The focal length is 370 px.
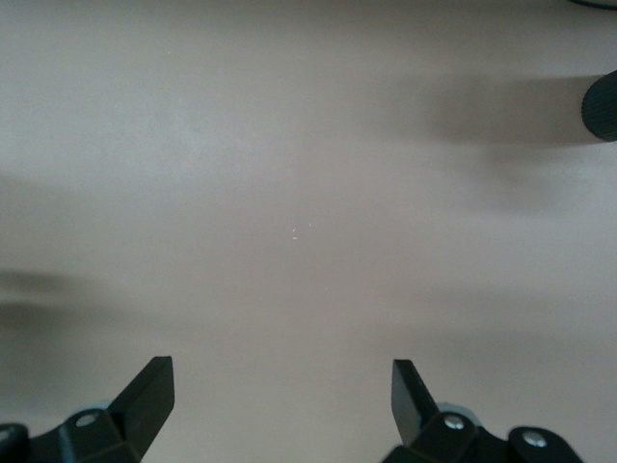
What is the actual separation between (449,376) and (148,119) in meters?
0.619

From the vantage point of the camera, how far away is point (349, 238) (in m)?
0.574

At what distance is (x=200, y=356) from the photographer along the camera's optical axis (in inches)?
23.91

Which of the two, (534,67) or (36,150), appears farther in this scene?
(36,150)

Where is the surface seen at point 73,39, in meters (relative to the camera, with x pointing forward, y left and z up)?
(0.570, 0.366, 0.299)

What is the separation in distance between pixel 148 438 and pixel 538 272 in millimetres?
592

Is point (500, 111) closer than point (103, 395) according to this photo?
Yes

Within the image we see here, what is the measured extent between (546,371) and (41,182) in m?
0.853

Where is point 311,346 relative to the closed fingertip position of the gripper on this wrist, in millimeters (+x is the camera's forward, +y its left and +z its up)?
(430, -12, -121)

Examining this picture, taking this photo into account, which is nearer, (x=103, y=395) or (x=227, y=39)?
(x=227, y=39)

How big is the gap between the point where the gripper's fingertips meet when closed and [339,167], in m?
0.434

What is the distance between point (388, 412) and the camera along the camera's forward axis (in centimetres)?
59.7

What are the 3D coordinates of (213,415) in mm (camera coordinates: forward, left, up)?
(616, 162, -303)

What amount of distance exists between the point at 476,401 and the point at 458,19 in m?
0.580

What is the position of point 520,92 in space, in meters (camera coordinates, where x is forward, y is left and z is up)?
(0.538, -0.304, 0.205)

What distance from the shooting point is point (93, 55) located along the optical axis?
22.45 inches

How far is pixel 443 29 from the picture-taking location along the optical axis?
53.6 centimetres

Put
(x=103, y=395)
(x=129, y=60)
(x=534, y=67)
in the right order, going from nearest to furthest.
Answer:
(x=534, y=67) → (x=129, y=60) → (x=103, y=395)

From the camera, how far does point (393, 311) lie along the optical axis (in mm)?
580

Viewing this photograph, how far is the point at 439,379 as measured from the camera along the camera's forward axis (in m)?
0.586

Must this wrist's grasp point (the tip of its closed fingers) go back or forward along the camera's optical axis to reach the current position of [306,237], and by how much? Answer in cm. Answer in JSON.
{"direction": "forward", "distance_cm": 41.4}

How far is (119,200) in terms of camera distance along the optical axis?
0.590 meters

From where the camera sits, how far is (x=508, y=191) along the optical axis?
1.812ft

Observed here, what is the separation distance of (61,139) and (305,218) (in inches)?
16.04

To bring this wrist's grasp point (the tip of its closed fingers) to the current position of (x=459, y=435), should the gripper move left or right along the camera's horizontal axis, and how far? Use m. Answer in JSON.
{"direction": "right", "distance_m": 0.050}

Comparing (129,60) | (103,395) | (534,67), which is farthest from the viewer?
(103,395)

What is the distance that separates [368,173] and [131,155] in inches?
14.57
